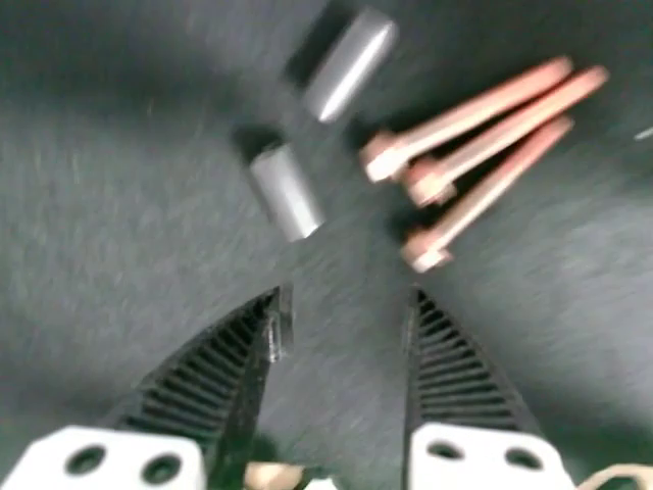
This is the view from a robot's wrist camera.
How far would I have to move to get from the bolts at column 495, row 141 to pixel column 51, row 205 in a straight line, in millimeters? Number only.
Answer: 172
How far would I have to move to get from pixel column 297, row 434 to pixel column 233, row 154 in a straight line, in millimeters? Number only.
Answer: 150
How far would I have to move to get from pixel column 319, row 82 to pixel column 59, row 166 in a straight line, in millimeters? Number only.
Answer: 105
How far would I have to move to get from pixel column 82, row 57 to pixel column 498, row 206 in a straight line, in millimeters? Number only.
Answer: 163
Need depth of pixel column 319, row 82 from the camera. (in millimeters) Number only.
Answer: 161
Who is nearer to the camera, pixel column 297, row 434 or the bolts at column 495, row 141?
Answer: bolts at column 495, row 141
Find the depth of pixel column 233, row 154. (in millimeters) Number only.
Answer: 177
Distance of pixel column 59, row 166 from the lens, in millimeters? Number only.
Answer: 179
